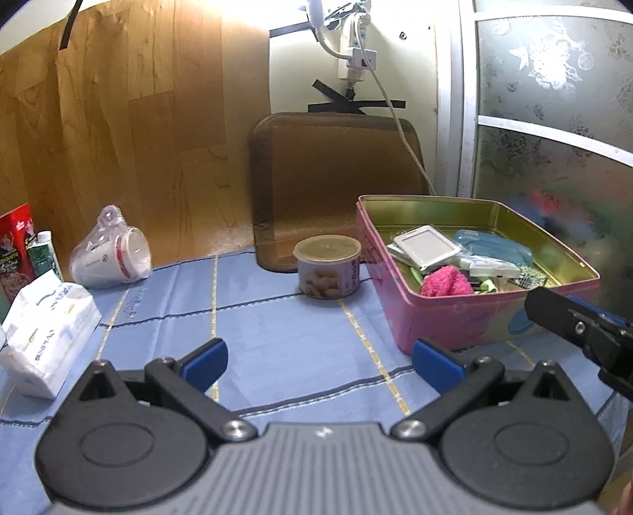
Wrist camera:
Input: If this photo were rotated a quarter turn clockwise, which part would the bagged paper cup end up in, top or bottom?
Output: Top
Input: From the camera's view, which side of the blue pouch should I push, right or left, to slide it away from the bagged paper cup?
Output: Left
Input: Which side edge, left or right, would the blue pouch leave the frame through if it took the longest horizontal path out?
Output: Left
